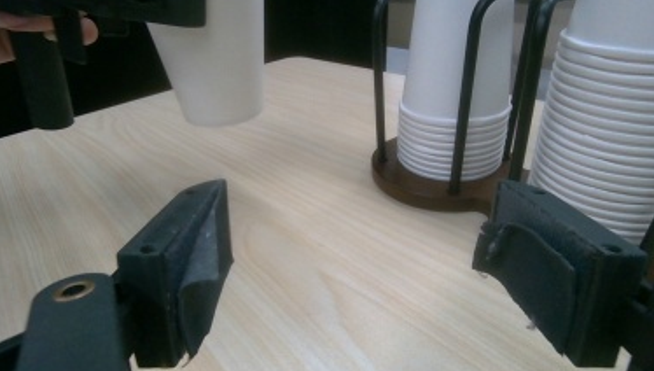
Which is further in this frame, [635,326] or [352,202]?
[352,202]

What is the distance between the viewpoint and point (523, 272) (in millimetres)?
85

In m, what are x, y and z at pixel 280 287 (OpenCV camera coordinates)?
(-0.025, 0.055, 0.207)

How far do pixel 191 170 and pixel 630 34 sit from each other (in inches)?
11.91

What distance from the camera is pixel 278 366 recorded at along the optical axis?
0.552 feet

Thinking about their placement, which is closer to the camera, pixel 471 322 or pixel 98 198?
pixel 471 322

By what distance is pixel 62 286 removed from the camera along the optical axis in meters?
0.06

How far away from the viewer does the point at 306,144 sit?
357 millimetres

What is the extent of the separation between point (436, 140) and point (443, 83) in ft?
0.12

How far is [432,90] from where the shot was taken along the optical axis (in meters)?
0.24

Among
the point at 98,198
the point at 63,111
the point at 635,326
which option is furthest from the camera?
the point at 98,198

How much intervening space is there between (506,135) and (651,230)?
10.9cm

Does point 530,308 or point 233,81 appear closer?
point 530,308

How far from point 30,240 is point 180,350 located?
26.1cm

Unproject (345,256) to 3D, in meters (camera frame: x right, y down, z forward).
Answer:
(0.011, 0.041, 0.225)

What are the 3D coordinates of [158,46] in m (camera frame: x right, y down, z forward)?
(-0.099, -0.082, 0.220)

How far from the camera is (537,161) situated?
212 millimetres

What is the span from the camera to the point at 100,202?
0.972 ft

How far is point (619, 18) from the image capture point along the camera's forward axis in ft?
0.50

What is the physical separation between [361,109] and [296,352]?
0.984 ft

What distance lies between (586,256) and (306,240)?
0.601 ft

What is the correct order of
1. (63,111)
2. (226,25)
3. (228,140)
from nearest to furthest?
(226,25), (63,111), (228,140)

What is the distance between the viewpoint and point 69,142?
40.2 cm
